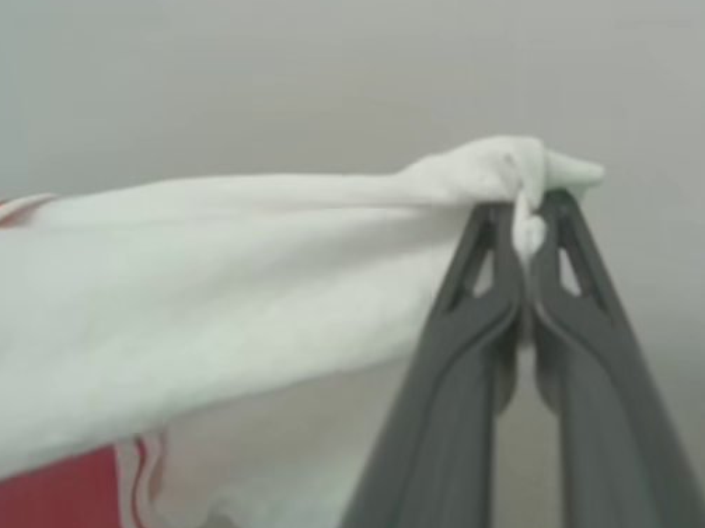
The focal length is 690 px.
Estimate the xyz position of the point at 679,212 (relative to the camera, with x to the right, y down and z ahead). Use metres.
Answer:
(0.296, -0.044, 0.582)

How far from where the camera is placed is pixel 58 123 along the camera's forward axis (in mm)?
791

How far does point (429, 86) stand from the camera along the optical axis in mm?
597

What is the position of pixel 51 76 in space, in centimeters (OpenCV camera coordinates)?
(-30.1, -19.3, 75.3)

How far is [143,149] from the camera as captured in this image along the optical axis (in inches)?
30.29

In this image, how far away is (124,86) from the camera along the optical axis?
72.6 cm

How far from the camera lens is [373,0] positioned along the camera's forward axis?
569 mm

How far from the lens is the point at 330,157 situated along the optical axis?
682 mm

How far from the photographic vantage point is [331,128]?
0.665 metres

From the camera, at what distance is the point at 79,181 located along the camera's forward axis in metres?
0.834

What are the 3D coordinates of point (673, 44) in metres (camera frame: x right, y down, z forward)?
(0.252, -0.175, 0.492)

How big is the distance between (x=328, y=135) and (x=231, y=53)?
11.4 centimetres

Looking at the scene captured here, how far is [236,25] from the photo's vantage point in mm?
634

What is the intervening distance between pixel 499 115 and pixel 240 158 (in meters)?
0.276
